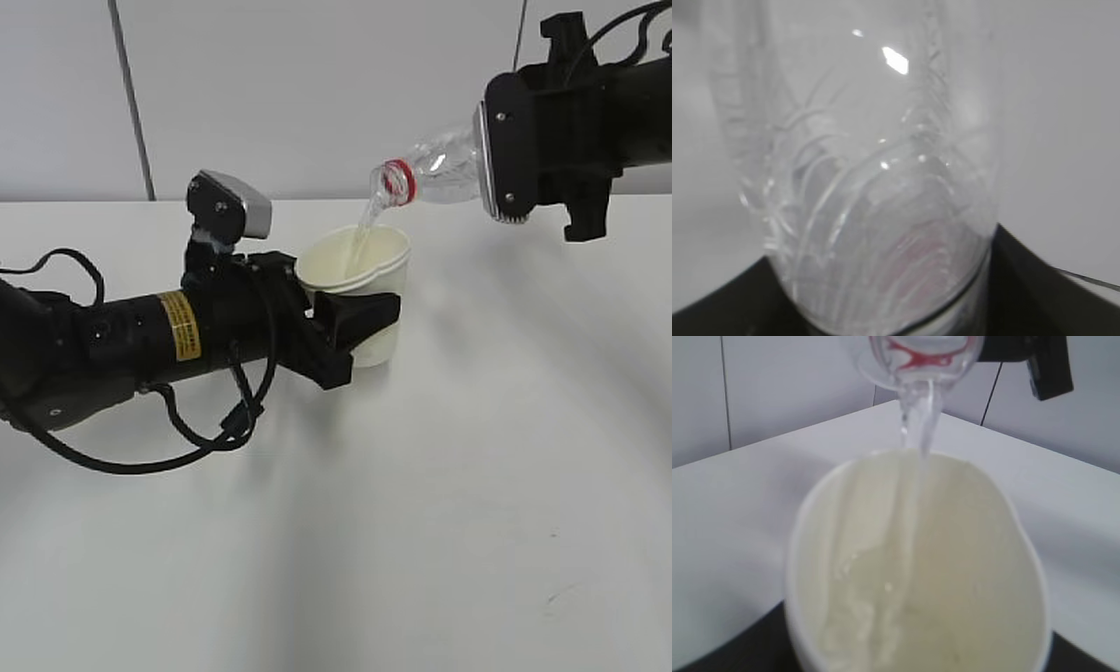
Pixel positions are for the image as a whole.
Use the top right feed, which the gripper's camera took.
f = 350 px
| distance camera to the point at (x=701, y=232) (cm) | 25 |
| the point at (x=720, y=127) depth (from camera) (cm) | 25 |
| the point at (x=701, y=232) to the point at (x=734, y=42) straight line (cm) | 14 |
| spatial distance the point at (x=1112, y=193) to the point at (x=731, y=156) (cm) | 30 |
